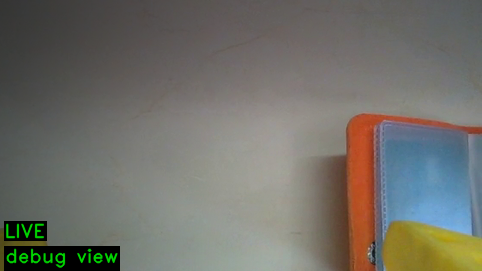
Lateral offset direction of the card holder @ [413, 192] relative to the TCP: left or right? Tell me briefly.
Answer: From what I can see, right.
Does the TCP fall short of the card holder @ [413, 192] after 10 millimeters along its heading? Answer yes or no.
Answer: Yes.
